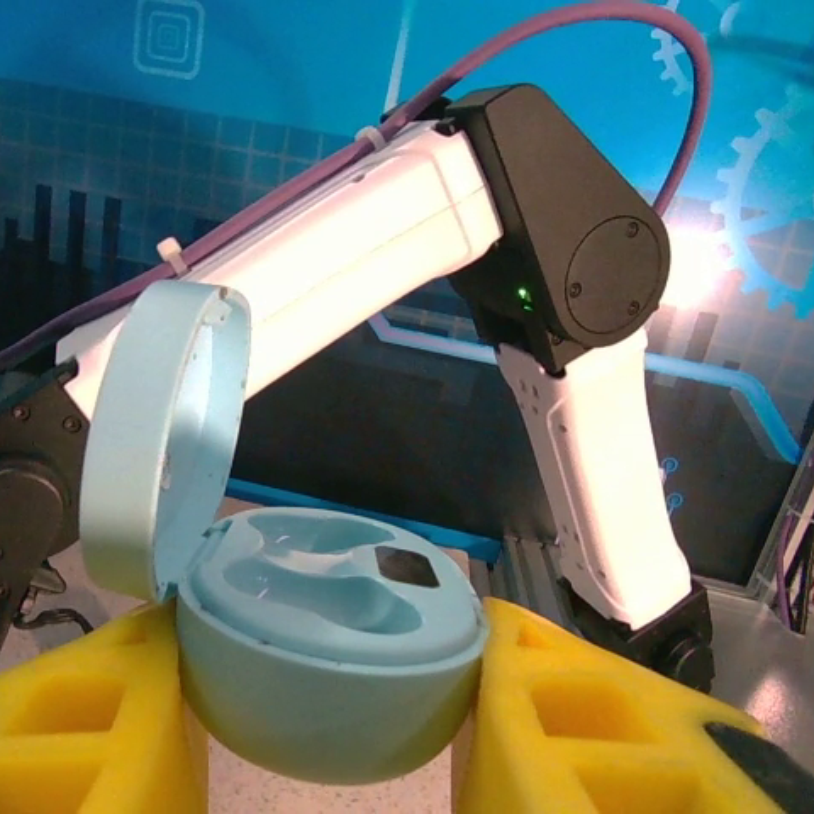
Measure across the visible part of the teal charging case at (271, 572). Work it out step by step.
Actual span ≈ 6.0 cm
Edge pixels: (107, 367), (424, 762)
Apparent span = √((424 − 107)² + (762 − 367)²) = 506 px
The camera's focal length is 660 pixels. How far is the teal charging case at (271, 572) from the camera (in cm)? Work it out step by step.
Depth = focal length × actual span ÷ apparent span = 660 × 6.0 ÷ 506 = 7.8 cm
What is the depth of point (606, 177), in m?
0.260
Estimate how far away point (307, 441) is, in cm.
79.1
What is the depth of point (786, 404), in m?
0.692
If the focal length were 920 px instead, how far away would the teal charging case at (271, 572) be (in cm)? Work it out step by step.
Depth = focal length × actual span ÷ apparent span = 920 × 6.0 ÷ 506 = 10.9 cm
